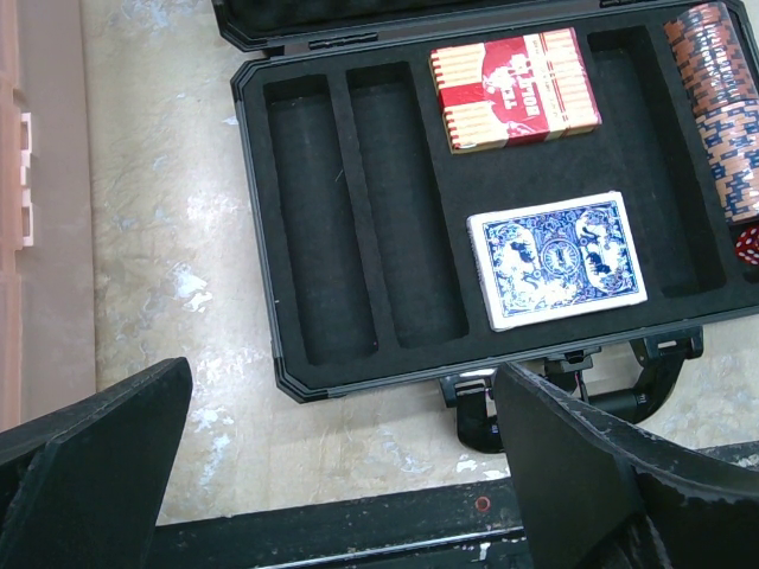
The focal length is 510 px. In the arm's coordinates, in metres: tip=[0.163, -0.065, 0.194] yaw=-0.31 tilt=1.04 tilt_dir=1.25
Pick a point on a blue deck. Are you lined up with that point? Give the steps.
Blue deck: at (559, 260)
Spot straight below the gripper: (349, 380)
Gap right in the picture ≈ 0.117 m
Gap up in the picture ≈ 0.067 m
Picture right, in the arm's axes = (cos(yaw), sin(yaw)) = (cos(-0.31), sin(-0.31)) = (0.952, -0.305)
Picture up, in the arm's axes = (-sin(yaw), cos(yaw)) = (0.305, 0.952)
Move = gap right × picture right + gap up × picture up = 0.117 × (0.952, -0.305) + 0.067 × (0.305, 0.952) = (0.132, 0.028) m
Goal = tip + move = (0.163, -0.065) + (0.132, 0.028) = (0.295, -0.037) m
Distance to move = √(0.132² + 0.028²) = 0.135 m
Lined up (within 0.02 m)? 0.135 ≥ 0.02, so no
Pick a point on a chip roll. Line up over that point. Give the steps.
Chip roll: at (734, 113)
Spot straight below the gripper: (349, 380)
Gap right in the picture ≈ 0.225 m
Gap up in the picture ≈ 0.155 m
Picture right, in the arm's axes = (cos(yaw), sin(yaw)) = (cos(-0.31), sin(-0.31)) = (0.952, -0.305)
Picture up, in the arm's axes = (-sin(yaw), cos(yaw)) = (0.305, 0.952)
Move = gap right × picture right + gap up × picture up = 0.225 × (0.952, -0.305) + 0.155 × (0.305, 0.952) = (0.261, 0.079) m
Goal = tip + move = (0.163, -0.065) + (0.261, 0.079) = (0.424, 0.014) m
Distance to move = √(0.261² + 0.079²) = 0.273 m
Lined up before the move (within 0.02 m)? 0.273 ≥ 0.02, so no
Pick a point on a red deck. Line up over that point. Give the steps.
Red deck: at (512, 89)
Spot straight below the gripper: (349, 380)
Gap right in the picture ≈ 0.096 m
Gap up in the picture ≈ 0.170 m
Picture right, in the arm's axes = (cos(yaw), sin(yaw)) = (cos(-0.31), sin(-0.31)) = (0.952, -0.305)
Picture up, in the arm's axes = (-sin(yaw), cos(yaw)) = (0.305, 0.952)
Move = gap right × picture right + gap up × picture up = 0.096 × (0.952, -0.305) + 0.170 × (0.305, 0.952) = (0.143, 0.133) m
Goal = tip + move = (0.163, -0.065) + (0.143, 0.133) = (0.306, 0.068) m
Distance to move = √(0.143² + 0.133²) = 0.195 m
Lined up before the move (within 0.02 m)? 0.195 ≥ 0.02, so no
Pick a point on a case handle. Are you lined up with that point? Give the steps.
Case handle: at (626, 406)
Spot straight below the gripper: (349, 380)
Gap right in the picture ≈ 0.171 m
Gap up in the picture ≈ -0.015 m
Picture right, in the arm's axes = (cos(yaw), sin(yaw)) = (cos(-0.31), sin(-0.31)) = (0.952, -0.305)
Picture up, in the arm's axes = (-sin(yaw), cos(yaw)) = (0.305, 0.952)
Move = gap right × picture right + gap up × picture up = 0.171 × (0.952, -0.305) + (-0.015) × (0.305, 0.952) = (0.158, -0.066) m
Goal = tip + move = (0.163, -0.065) + (0.158, -0.066) = (0.321, -0.131) m
Distance to move = √(0.158² + (-0.066)²) = 0.171 m
Lined up (within 0.02 m)? 0.171 ≥ 0.02, so no
